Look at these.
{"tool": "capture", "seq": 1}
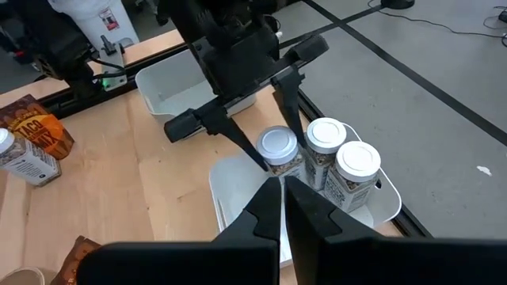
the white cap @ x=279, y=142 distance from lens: 27.6 cm
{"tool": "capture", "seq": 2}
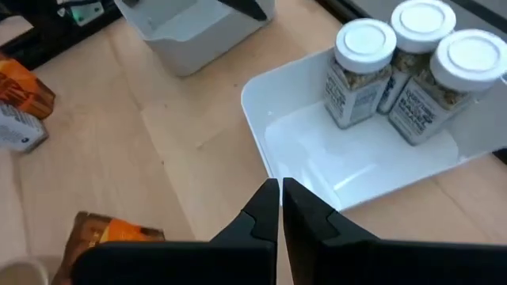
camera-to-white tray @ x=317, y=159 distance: 28.0 cm
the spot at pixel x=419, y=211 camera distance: 24.3 cm
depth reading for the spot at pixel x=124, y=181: 32.0 cm
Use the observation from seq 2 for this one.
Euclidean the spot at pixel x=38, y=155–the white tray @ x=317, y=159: 38.9 cm
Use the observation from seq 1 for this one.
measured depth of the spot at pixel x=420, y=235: 30.4 cm
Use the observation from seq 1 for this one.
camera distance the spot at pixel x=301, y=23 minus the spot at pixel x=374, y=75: 53.0 cm
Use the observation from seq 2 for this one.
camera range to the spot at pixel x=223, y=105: 33.4 cm
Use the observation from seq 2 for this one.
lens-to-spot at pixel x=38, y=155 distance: 36.4 cm
